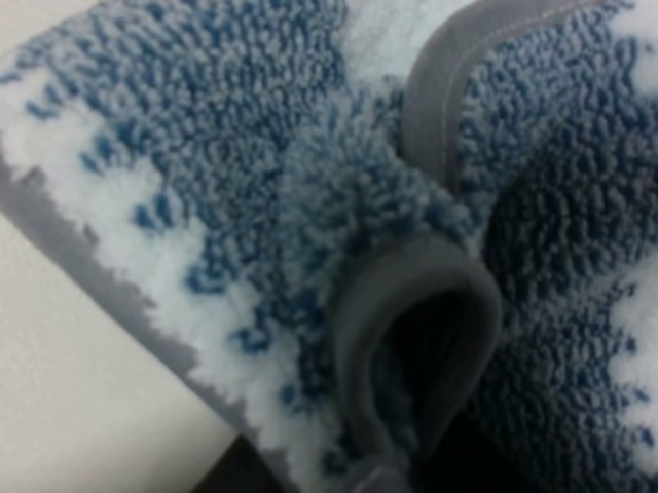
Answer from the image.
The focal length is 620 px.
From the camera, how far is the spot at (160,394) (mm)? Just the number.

116

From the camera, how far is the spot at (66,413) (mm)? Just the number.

110

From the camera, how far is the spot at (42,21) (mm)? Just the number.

105

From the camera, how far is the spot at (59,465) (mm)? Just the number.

110

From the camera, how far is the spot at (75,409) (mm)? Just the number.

110

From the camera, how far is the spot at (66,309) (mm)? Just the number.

109

